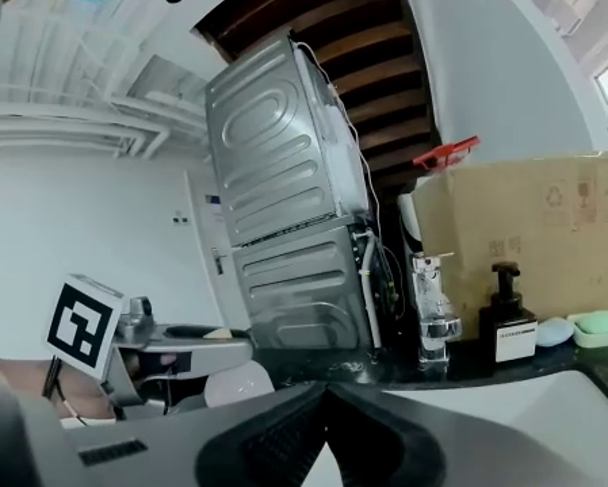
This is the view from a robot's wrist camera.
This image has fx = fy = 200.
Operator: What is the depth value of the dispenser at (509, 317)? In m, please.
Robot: 0.180 metres
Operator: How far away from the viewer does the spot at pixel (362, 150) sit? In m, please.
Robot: 1.824 metres
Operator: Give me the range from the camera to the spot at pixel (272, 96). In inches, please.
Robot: 27.8 inches
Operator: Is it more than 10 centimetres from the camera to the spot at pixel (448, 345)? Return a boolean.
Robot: true
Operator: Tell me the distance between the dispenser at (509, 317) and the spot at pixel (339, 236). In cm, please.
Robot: 49.0 centimetres
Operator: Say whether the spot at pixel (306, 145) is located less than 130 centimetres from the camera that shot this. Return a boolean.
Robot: true
